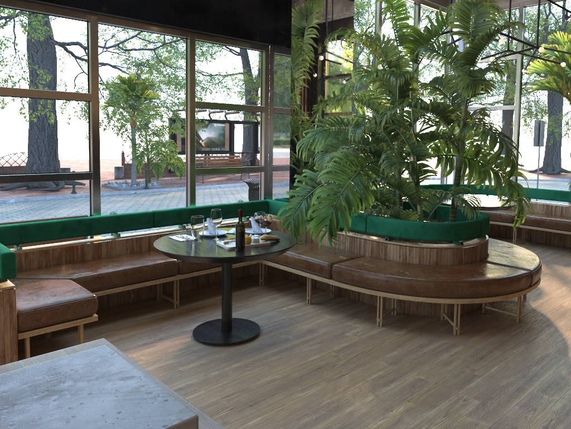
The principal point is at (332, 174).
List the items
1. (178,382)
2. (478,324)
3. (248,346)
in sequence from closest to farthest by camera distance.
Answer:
(178,382) < (248,346) < (478,324)

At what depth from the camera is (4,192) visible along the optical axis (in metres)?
4.02

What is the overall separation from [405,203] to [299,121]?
1569 millimetres

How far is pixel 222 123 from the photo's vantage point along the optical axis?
5.45 m

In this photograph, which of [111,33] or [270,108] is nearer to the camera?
[111,33]

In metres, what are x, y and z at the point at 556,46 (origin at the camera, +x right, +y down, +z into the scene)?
(3.45, -1.97, 7.62)

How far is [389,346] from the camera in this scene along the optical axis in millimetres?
3769

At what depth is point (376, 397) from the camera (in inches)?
119

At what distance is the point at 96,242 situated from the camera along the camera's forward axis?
14.4 ft

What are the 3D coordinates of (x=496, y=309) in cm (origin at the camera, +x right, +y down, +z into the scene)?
(148, 122, 447)

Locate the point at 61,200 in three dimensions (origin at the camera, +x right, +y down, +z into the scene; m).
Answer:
(-2.37, 0.22, 4.33)

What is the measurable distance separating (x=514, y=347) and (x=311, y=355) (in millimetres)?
1568

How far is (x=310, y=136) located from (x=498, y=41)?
227cm

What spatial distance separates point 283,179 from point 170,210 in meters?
1.35

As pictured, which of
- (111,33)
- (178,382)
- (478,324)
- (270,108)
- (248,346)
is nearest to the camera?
(178,382)

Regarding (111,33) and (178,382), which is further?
(111,33)

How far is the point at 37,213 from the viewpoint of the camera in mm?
4205

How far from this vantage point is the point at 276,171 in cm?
578

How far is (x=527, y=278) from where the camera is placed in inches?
165

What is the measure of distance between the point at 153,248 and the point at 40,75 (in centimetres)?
181

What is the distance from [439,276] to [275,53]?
10.5ft

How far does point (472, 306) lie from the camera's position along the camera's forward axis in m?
4.57

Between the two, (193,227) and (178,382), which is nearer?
(178,382)
